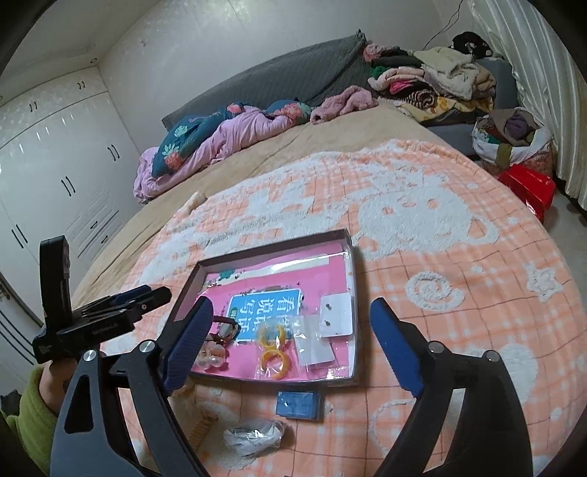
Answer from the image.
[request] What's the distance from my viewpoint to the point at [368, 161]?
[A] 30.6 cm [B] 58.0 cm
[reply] B
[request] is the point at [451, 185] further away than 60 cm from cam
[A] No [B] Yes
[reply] A
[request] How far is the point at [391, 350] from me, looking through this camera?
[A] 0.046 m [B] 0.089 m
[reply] B
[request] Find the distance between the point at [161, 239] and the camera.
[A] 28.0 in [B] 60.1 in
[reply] A
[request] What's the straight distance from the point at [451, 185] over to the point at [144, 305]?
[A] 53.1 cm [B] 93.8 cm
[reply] A
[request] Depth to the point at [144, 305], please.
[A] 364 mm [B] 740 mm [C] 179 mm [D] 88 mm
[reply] C
